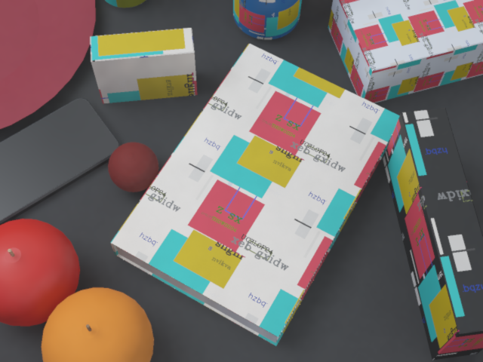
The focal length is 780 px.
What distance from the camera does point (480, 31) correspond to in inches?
27.19

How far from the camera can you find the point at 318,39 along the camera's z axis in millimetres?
757

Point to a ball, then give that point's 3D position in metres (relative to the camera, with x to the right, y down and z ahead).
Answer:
[133, 167], at (-0.090, -0.012, 0.649)

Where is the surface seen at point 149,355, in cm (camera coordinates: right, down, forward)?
(-6.8, 12.9, 58.0)

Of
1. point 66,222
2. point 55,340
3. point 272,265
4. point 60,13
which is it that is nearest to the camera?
point 55,340

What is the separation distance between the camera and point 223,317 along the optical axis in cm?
63.7

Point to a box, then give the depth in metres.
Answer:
(144,65), 0.674 metres

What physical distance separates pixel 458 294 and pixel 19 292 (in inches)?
12.50

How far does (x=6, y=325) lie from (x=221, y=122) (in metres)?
0.24

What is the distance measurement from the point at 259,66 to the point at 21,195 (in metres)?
0.24

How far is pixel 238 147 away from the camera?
2.202ft

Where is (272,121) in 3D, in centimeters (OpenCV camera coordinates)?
(2.7, -5.2, 68.3)

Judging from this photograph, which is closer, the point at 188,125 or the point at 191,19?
the point at 188,125

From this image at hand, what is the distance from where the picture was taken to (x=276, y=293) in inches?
24.23

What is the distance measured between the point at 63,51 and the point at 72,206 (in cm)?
15.4

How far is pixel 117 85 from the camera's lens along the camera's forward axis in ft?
2.29

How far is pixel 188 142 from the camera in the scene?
0.67 meters

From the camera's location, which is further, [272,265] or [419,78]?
[419,78]

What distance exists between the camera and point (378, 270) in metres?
0.66
